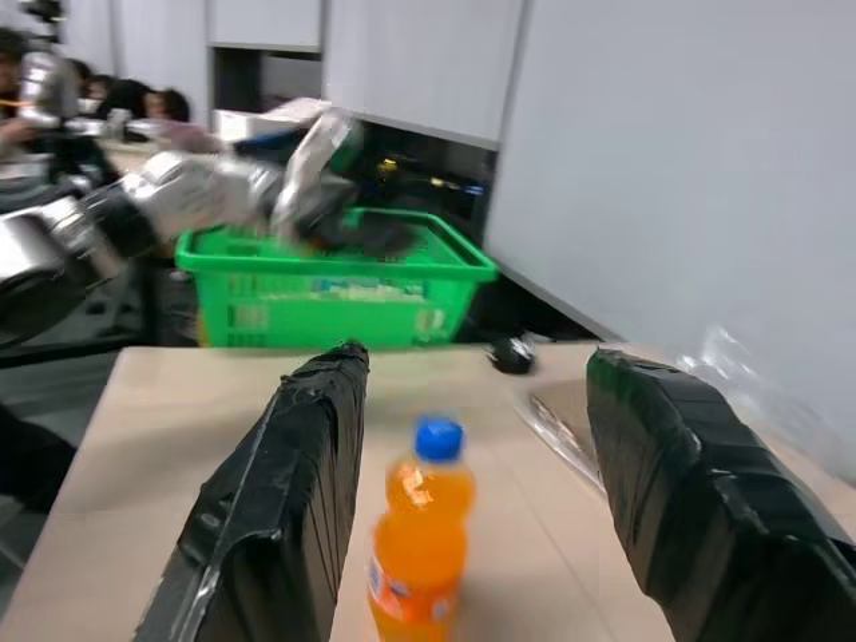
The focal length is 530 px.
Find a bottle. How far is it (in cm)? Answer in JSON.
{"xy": [421, 534], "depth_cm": 29.7}
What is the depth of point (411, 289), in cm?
71.4
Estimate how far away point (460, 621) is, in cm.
34.7
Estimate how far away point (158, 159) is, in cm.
42.0
